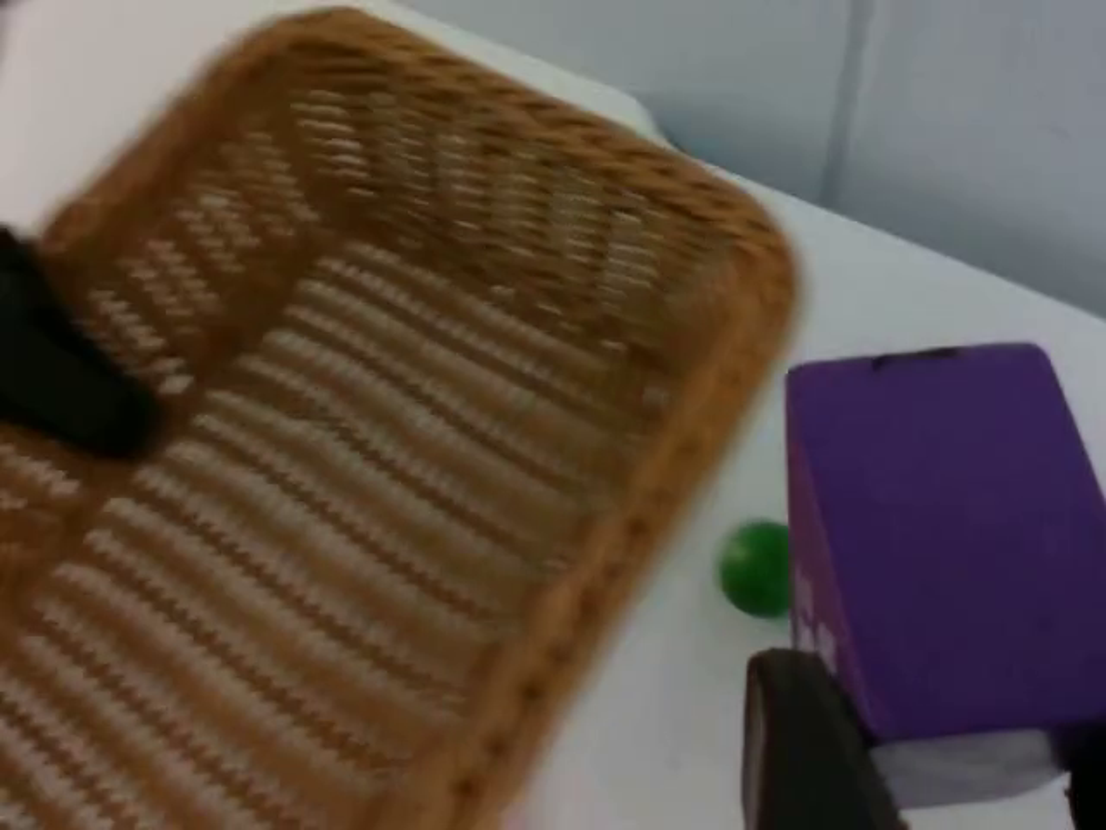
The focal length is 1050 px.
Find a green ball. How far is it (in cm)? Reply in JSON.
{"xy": [754, 562], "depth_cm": 46.9}
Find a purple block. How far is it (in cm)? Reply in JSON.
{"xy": [946, 497], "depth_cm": 11.2}
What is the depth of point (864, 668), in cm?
10.3
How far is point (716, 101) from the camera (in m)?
0.65
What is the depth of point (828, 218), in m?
0.62
